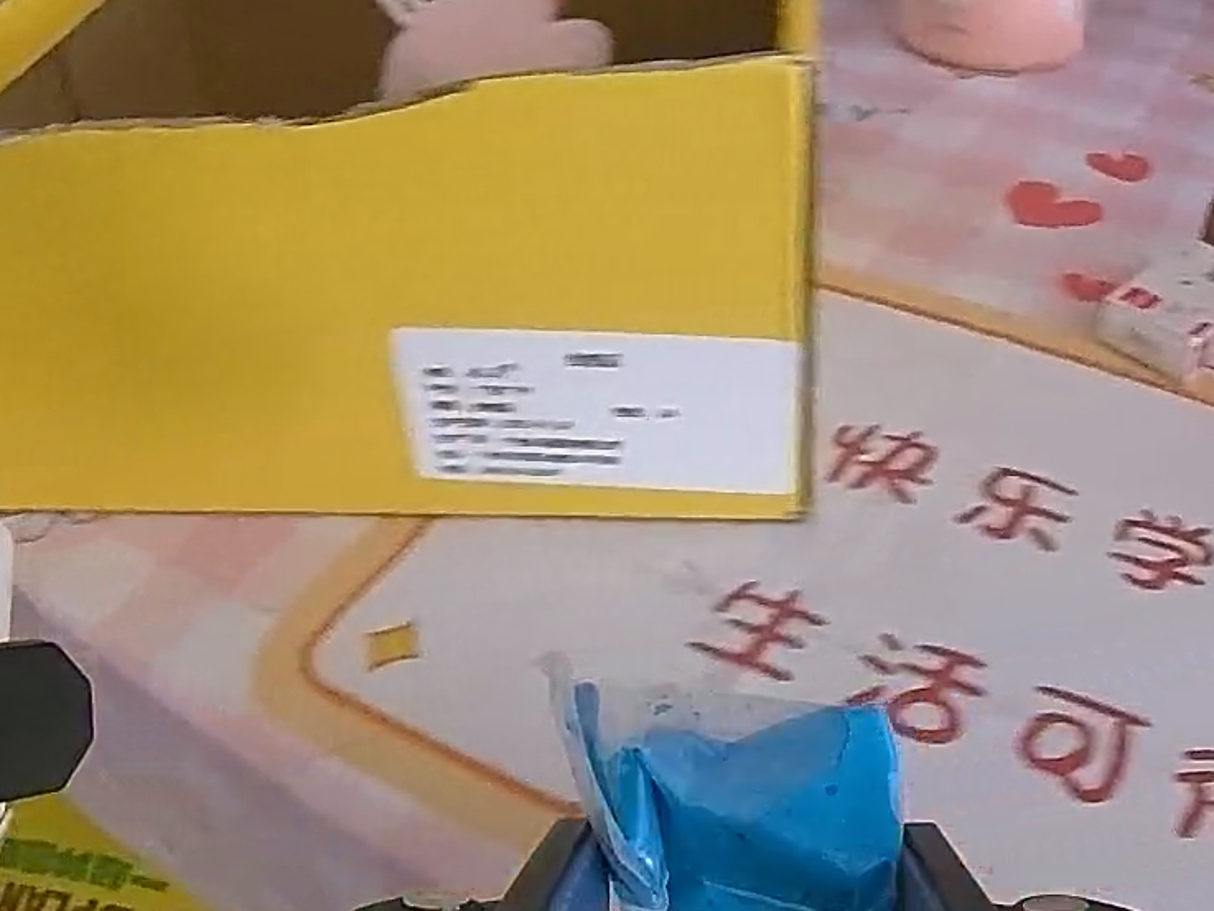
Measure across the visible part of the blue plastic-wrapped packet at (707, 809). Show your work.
Physical size: about 3.6 cm
Edges: (579, 796), (901, 830)
Apparent size = sqrt((901 - 579)^2 + (830 - 796)^2) = 324 px
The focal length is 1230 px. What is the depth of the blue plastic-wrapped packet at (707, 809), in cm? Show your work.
Distance = focal length * physical size / apparent size = 1230 * 3.6 / 324 = 13.7 cm
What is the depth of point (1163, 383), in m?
0.33
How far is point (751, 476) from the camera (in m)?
0.28
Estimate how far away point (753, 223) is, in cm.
23.3
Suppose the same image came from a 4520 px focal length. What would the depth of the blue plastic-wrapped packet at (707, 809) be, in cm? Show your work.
Distance = focal length * physical size / apparent size = 4520 * 3.6 / 324 = 50.2 cm
